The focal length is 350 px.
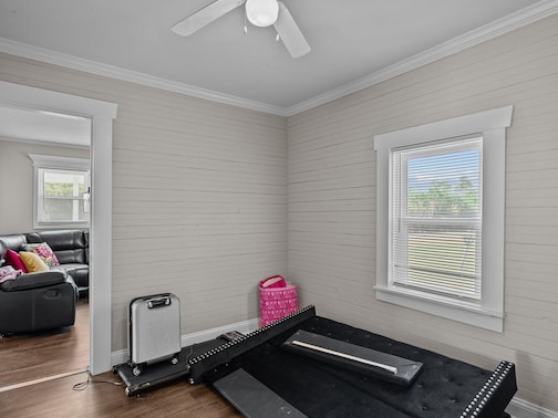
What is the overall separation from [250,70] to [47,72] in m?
1.67

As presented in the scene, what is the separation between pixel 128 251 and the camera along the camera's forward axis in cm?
329

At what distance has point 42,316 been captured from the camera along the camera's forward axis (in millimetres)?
4035

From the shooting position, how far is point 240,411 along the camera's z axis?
2.25 meters

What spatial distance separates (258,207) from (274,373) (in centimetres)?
204

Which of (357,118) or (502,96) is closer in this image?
(502,96)

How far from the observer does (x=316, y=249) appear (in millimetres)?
3961

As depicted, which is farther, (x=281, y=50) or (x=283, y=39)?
(x=281, y=50)

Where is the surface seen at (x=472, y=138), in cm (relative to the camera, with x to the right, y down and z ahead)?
(146, -53, 259)

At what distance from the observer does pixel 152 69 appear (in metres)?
3.24

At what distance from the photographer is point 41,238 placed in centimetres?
595

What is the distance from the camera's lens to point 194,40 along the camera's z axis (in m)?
2.72

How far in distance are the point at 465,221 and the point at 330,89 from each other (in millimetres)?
1934

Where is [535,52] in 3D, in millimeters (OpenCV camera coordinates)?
(1679, -1023, 2250)

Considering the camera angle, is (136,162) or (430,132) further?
(136,162)

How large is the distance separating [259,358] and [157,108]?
8.29 ft

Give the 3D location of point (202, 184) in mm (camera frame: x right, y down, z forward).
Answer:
(-814, -262, 3757)

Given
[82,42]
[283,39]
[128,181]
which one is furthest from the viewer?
[128,181]

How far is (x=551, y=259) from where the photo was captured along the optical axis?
2.14 meters

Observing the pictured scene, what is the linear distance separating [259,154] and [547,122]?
281 cm

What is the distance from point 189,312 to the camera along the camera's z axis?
364cm

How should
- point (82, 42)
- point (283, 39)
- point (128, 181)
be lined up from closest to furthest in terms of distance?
point (283, 39), point (82, 42), point (128, 181)

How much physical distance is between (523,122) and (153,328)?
328 cm
